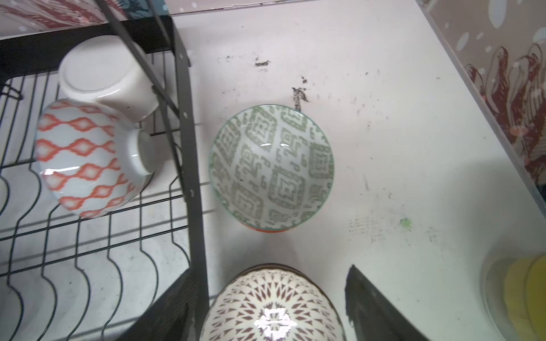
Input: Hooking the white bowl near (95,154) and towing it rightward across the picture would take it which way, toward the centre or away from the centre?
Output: toward the centre
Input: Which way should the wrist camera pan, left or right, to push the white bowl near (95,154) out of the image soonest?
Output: right
